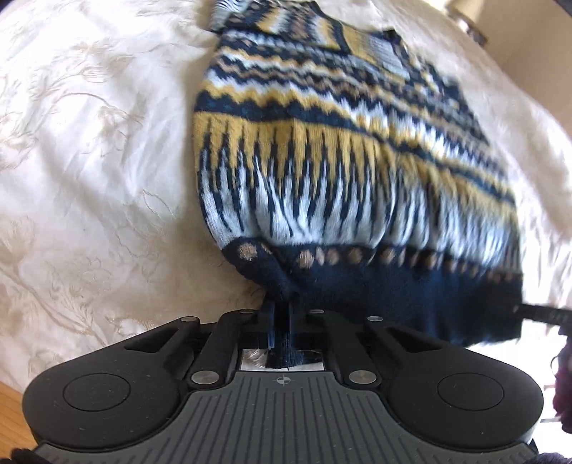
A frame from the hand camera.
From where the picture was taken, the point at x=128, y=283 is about 5.1 inches away.
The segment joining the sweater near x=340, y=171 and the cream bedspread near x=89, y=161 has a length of 6.4 inches.
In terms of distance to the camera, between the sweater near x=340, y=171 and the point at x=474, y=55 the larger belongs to the point at x=474, y=55.
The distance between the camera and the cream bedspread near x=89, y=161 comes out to 5.0 inches.
